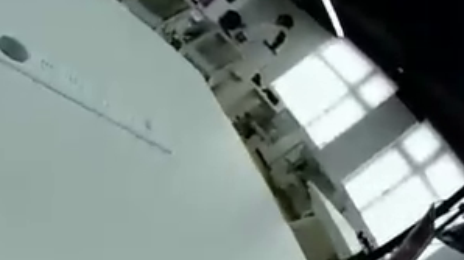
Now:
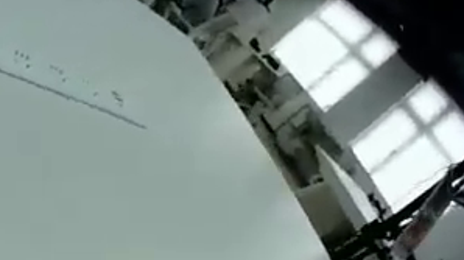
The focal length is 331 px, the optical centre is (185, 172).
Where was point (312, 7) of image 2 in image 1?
[314, 44]
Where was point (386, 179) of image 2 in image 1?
[376, 218]
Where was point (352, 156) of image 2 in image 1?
[344, 193]
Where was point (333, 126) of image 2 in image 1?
[328, 164]
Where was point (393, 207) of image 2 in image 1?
[379, 243]
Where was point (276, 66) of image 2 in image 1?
[275, 101]
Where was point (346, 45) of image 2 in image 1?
[346, 85]
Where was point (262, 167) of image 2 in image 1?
[261, 196]
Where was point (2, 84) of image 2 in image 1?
[60, 104]
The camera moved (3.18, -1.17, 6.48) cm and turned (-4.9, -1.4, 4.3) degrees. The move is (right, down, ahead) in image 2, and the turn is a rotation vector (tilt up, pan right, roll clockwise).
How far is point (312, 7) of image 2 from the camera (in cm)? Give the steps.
Same point in image 1: (314, 44)
Lens distortion: too large to triangulate
Depth ≈ 514.1 cm
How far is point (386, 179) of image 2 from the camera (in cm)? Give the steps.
Same point in image 1: (376, 218)
Lens distortion: too large to triangulate
Depth ≈ 410.4 cm
